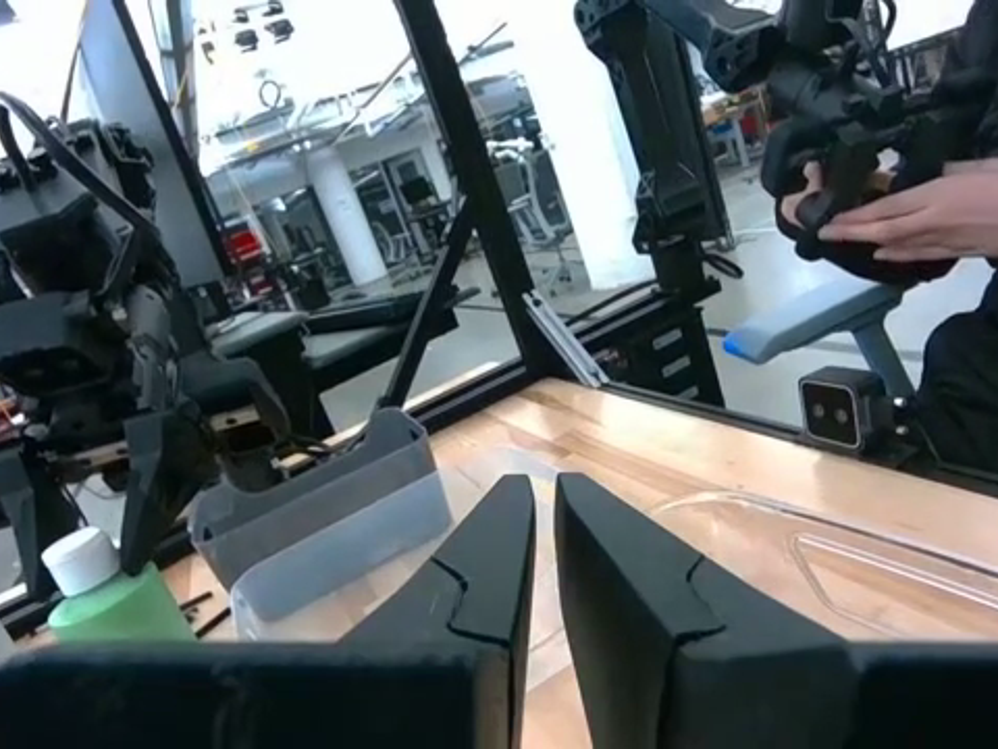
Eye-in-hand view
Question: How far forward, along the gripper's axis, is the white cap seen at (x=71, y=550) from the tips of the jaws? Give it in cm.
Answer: 17.2 centimeters

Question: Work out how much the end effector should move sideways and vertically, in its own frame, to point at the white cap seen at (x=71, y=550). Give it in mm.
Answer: Left 204 millimeters / down 127 millimeters

